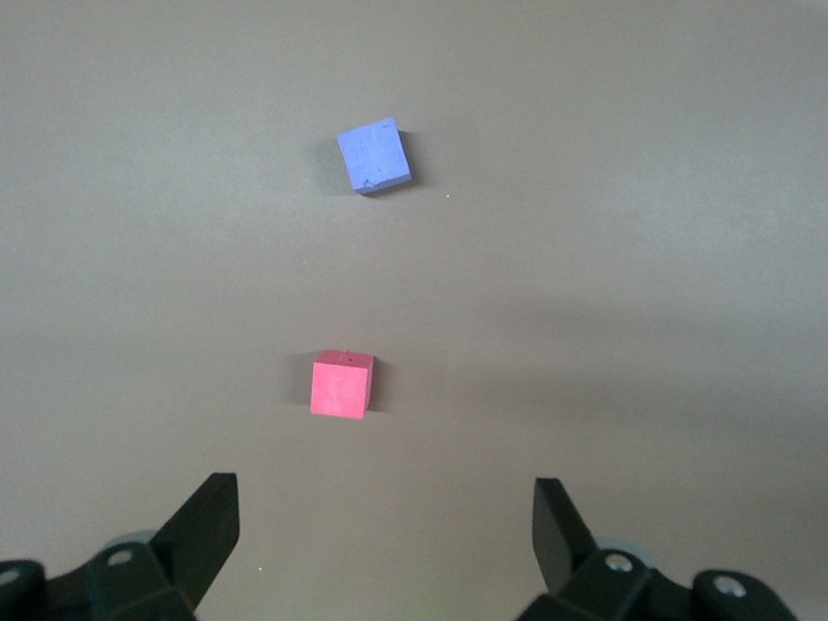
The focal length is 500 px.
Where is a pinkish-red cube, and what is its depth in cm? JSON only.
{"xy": [340, 391], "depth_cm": 55.1}
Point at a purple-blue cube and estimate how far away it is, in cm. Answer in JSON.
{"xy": [371, 148], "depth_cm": 51.0}
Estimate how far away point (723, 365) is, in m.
0.598
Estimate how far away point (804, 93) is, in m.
0.548
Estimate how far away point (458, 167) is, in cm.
56.7
